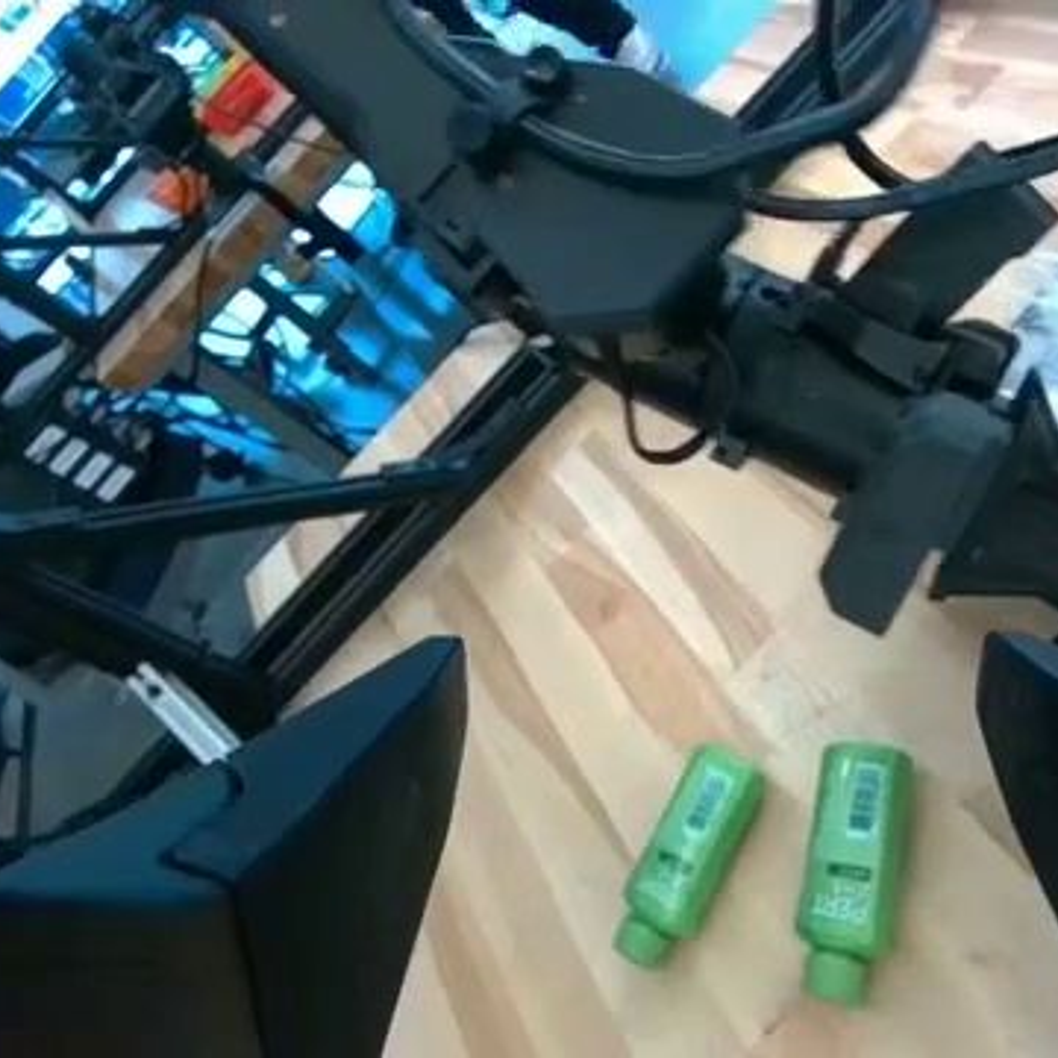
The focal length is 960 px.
Prompt: In the real world, how wide is the green bottle seen at x=712, y=806? A rough figure will do.
Response: About 3 cm

Prompt: The green bottle seen at x=712, y=806 is how far from the camera? A rough figure will do.
Response: About 42 cm

Prompt: How far does the green bottle seen at x=712, y=806 extend at its longest? A rough figure will do.
Response: About 10 cm

